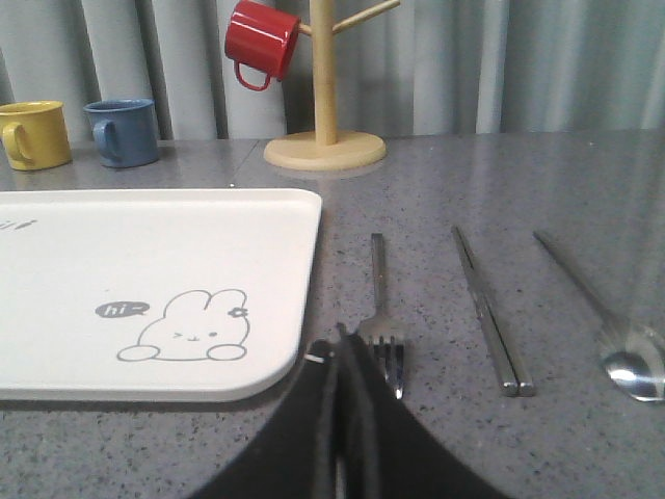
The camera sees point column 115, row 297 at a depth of 13 inches.
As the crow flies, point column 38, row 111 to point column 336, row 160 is 13 inches.
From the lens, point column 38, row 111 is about 22 inches away.
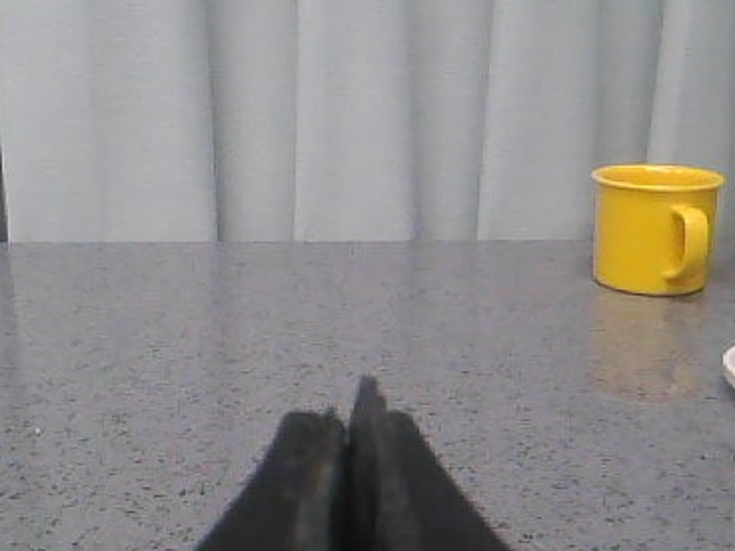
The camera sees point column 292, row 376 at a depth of 18 inches.
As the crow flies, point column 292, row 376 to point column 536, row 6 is 14 inches.
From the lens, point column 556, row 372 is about 19 inches away.
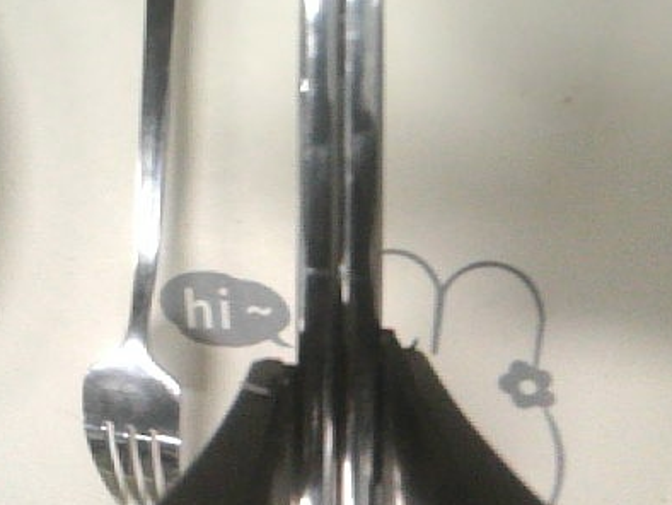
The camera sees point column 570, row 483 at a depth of 8 inches.
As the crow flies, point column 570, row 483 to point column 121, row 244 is 5 inches.
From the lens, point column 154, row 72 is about 7 inches away.
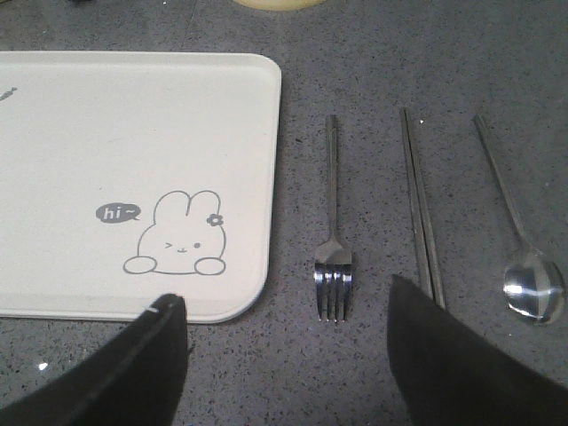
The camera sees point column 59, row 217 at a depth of 12 inches.
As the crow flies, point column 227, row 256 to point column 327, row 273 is 3 inches.
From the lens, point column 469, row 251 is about 11 inches away.
